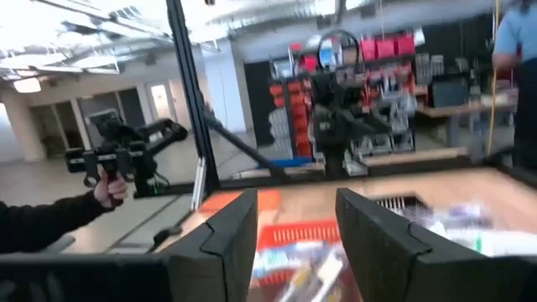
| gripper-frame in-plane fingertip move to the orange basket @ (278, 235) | 0.004 m right, 0.221 m down |
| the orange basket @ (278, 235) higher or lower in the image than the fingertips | lower |
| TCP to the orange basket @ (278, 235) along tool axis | 0.264 m |
